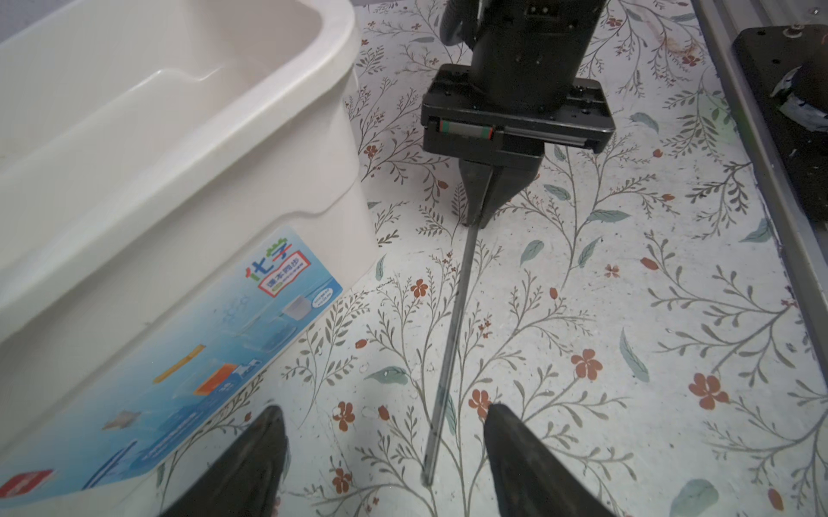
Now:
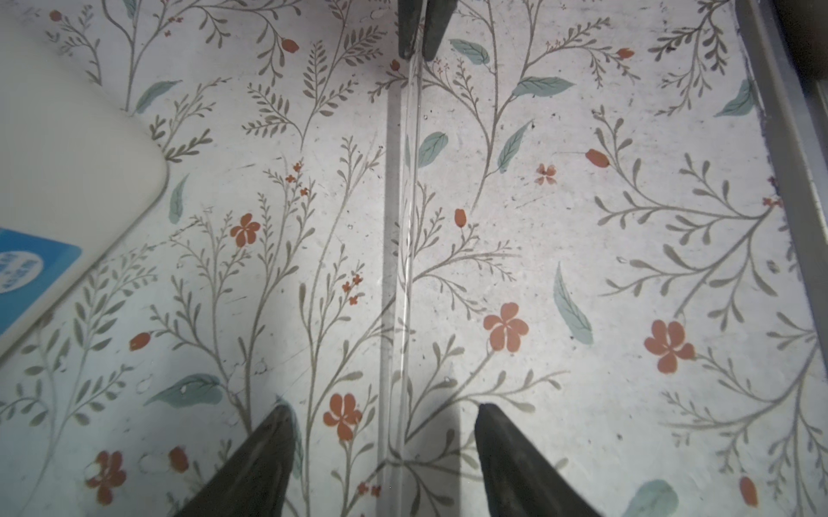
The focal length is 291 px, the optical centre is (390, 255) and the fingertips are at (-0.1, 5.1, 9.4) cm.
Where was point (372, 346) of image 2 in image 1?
[498, 364]
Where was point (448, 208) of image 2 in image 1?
[545, 286]
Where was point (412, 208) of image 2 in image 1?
[521, 284]
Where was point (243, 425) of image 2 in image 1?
[420, 399]
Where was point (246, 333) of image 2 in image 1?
[421, 347]
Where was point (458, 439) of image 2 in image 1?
[555, 428]
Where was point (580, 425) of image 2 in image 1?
[641, 433]
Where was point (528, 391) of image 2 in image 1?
[603, 406]
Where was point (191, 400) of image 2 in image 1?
[390, 380]
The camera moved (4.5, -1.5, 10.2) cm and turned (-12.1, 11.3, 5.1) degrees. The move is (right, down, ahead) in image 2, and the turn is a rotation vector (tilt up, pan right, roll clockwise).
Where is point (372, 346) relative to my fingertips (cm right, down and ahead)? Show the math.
In image 1: (498, 364)
Lens distortion: small
Without the rotation = (498, 364) rotated by (12.1, -11.3, -5.1) degrees = (438, 288)
Disparity in x = 438 - 372 = 66 px
Pixels from centre = 438 - 390 = 48 px
Depth = (focal length × move right - pixels from centre × move ahead) / disparity = (291 × 4.5 - 48 × 10.2) / 66 = (1309.5 - 489.6) / 66 = 819.9 / 66 = 12.4 cm
Right of the camera ≈ -0.8 cm
Down from the camera ≈ 3.6 cm
From the fingertips = (right, down, depth) - fingertips = (-0.8, 3.6, 12.4) - (-0.1, 5.1, 9.4) = (-0.7, -1.5, 3.0) cm
Between the fingers? no
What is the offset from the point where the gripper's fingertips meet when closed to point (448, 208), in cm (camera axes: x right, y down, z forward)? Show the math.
In image 1: (545, 286)
Lens distortion: small, but non-square pixels can throw off triangulation
Depth ≈ 13.4 cm
Right of the camera = (x - centre x) × depth / focal length = (448 - 390) × 13.4 / 291 = 2.7 cm
Down from the camera = (y - centre y) × depth / focal length = (208 - 255) × 13.4 / 291 = -2.2 cm
From the fingertips = (right, down, depth) - fingertips = (2.7, -2.2, 13.4) - (-0.1, 5.1, 9.4) = (2.8, -7.3, 4.0) cm
Between the fingers? no
